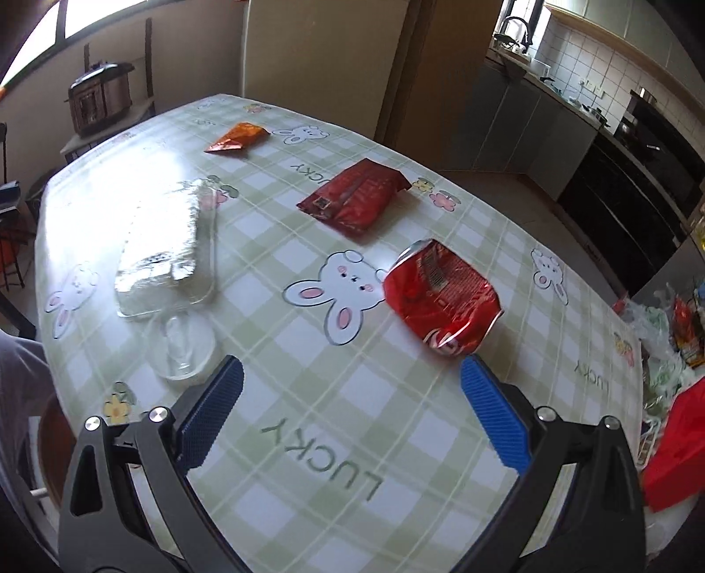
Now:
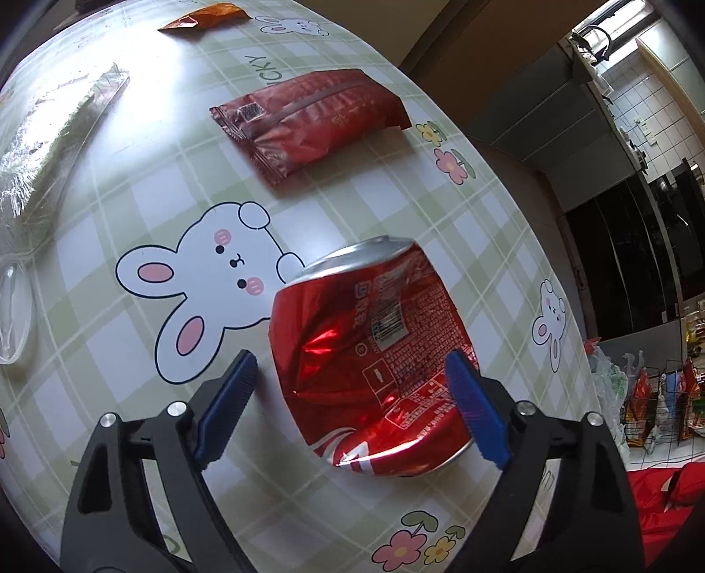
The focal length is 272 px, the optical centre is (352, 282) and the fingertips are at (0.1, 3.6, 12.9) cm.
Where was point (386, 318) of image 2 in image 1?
[435, 276]
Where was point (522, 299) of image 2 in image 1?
[519, 264]
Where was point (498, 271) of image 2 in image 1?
[495, 252]
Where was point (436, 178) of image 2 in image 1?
[438, 212]
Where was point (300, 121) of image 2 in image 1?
[354, 202]
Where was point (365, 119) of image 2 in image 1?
[388, 191]
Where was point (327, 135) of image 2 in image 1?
[372, 206]
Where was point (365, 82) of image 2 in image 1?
[376, 167]
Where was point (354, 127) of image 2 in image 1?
[384, 197]
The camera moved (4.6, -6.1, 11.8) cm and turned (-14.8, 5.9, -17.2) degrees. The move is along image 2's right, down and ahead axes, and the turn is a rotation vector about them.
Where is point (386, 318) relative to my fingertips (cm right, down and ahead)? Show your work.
Same point in image 1: (435, 276)
Lens distortion: small
With the camera's turn undone = (435, 276) rotated by (14.8, -5.9, 17.2) degrees = (416, 227)
Disparity in y = 227 - 318 = -91 px
Pixels from centre = 227 - 282 = -55 px
Depth = (focal length * move down - pixels from centre * move ahead) / disparity = (272 * (-6.1) - (-55) * 11.8) / (-91) = (-1659.2 - (-649)) / (-91) = -1010.2 / (-91) = 11.1 cm
Right of the camera = (x - centre x) * depth / focal length = (386 - 352) * 11.1 / 272 = 1.4 cm
Down from the camera = (y - centre y) * depth / focal length = (318 - 282) * 11.1 / 272 = 1.5 cm
Offset = (right, down, depth) - fingertips = (1.4, 1.5, 11.1) - (0.1, 3.6, 12.9) = (1.3, -2.1, -1.8) cm
If I closed now, would that point be between the fingertips? no
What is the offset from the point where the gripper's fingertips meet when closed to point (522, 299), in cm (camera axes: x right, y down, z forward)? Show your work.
Same point in image 1: (519, 264)
Lens distortion: too large to triangulate
Estimated depth ≈ 21.7 cm
Right of the camera ≈ 15.7 cm
Down from the camera ≈ 1.5 cm
Offset = (right, down, depth) - fingertips = (15.7, 1.5, 21.7) - (0.1, 3.6, 12.9) = (15.6, -2.1, 8.8) cm
If I closed now, would that point be between the fingertips? no
